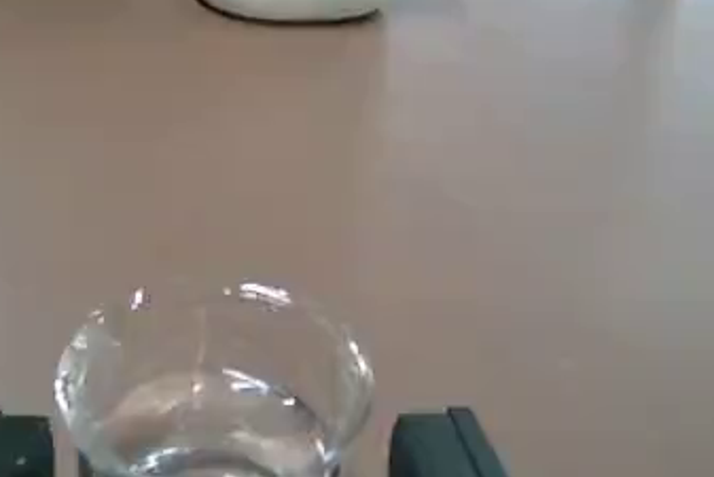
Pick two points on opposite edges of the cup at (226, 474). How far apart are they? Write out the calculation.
Physical span ≈ 4.0 cm
Edge pixels: (81, 474), (337, 474)
Span in pixels = 337 - 81 = 256 px
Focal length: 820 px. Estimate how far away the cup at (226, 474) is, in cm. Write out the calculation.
Distance = focal length · physical span / span in pixels = 820 · 4.0 / 256 = 12.8 cm
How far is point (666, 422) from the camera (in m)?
0.209
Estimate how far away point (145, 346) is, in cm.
15.3
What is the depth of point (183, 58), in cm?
40.3
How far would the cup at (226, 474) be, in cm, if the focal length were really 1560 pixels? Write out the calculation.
Distance = focal length · physical span / span in pixels = 1560 · 4.0 / 256 = 24.4 cm
